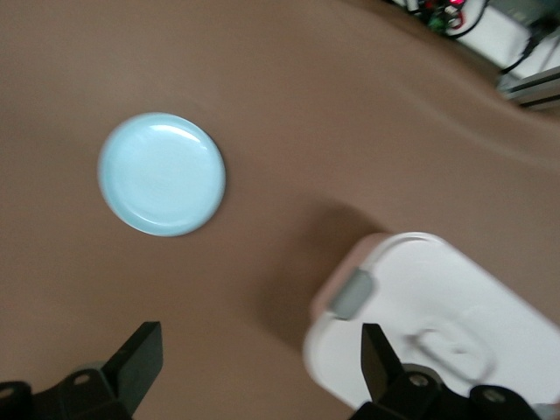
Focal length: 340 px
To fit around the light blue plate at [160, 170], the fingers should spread 7.6 inches.
